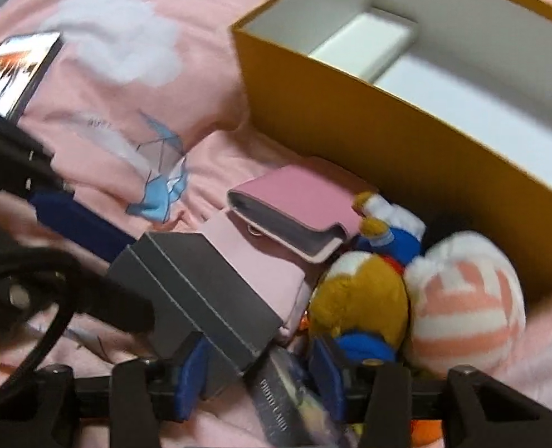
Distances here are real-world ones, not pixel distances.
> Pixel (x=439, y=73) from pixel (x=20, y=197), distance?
Roughly 369 millimetres
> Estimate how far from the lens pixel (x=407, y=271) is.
Roughly 215 millimetres
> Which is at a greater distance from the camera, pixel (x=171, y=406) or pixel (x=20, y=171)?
Pixel (x=20, y=171)
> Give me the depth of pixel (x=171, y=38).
Roughly 301 millimetres
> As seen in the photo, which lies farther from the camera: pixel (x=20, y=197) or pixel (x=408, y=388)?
Pixel (x=20, y=197)
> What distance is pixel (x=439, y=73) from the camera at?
Roughly 368 millimetres
